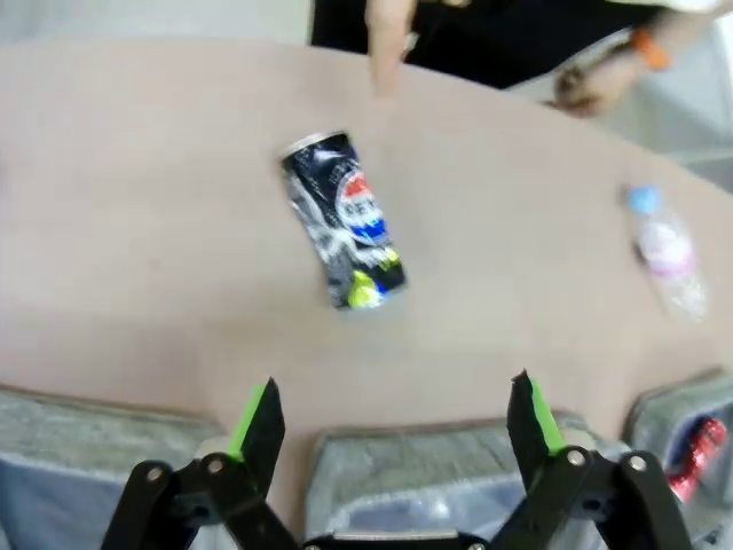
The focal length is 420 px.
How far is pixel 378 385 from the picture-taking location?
0.313 meters

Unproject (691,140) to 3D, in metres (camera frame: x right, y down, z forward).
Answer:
(1.639, -0.716, 1.591)

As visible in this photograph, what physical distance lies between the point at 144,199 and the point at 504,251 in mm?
282

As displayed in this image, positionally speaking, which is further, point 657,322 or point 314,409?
point 657,322

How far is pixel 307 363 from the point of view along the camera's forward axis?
0.297m

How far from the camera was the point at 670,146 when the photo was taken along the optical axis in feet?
5.057

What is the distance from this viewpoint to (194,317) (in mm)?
273

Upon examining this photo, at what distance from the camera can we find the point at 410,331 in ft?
1.040

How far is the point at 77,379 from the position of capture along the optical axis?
250 mm

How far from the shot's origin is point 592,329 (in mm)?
371

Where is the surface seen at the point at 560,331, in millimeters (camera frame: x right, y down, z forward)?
(176, 48, 359)

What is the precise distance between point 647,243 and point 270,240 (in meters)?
0.364

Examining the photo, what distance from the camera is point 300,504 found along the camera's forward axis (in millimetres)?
303

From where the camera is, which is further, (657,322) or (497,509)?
(657,322)

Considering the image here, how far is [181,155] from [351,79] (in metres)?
0.136

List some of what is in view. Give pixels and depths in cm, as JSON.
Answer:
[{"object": "can", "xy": [344, 220], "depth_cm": 25.8}]

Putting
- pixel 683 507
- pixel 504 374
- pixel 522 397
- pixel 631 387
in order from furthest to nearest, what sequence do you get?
1. pixel 683 507
2. pixel 631 387
3. pixel 504 374
4. pixel 522 397

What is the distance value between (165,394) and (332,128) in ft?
0.752
